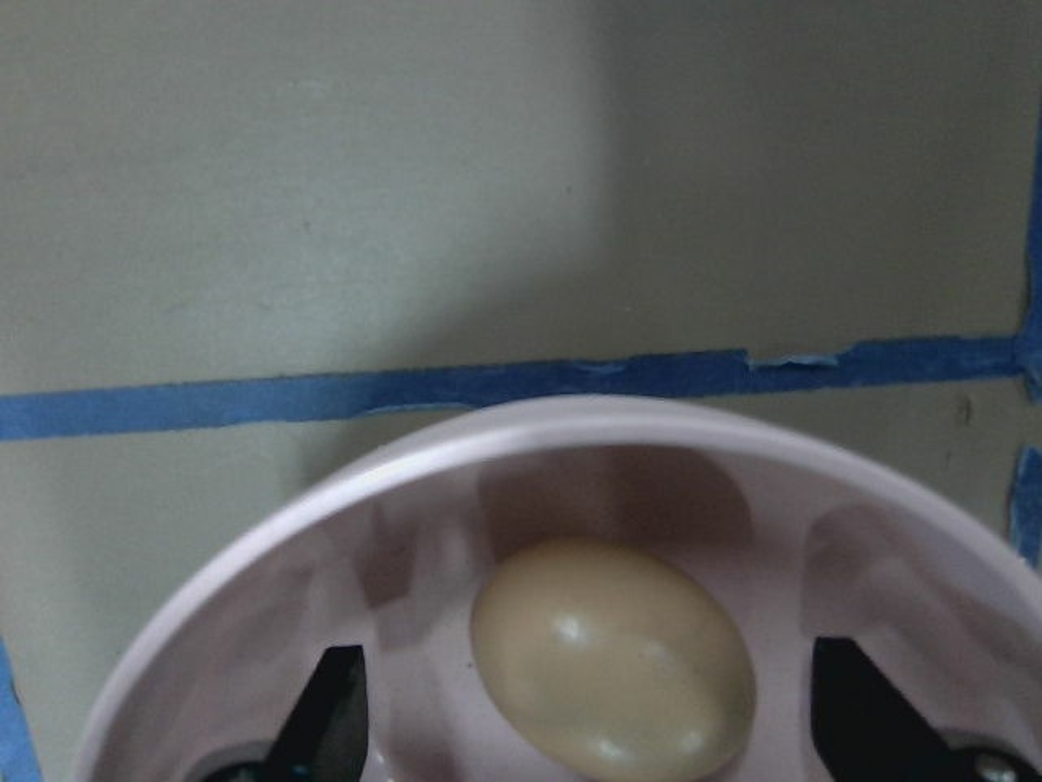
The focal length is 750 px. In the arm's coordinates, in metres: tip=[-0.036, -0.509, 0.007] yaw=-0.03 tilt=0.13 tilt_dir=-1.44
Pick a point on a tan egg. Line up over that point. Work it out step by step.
Tan egg: at (617, 660)
Spot straight below the gripper: (584, 664)
Offset right in the image ≈ 0.004 m
Offset up in the image ≈ 0.015 m
Image right, in the arm's axes = (cos(yaw), sin(yaw)) = (cos(-0.03), sin(-0.03)) = (1.000, -0.030)
Image up, in the arm's axes = (-sin(yaw), cos(yaw)) = (0.030, 1.000)
Move = offset right * image right + offset up * image up = 0.004 * (1.000, -0.030) + 0.015 * (0.030, 1.000) = (0.004, 0.015) m
Goal = tip + move = (-0.036, -0.509) + (0.004, 0.015) = (-0.032, -0.494) m
Distance to move = sqrt(0.004^2 + 0.015^2) = 0.016 m
Lined up to begin with (within 0.02 m)? 0.016 < 0.02, so yes
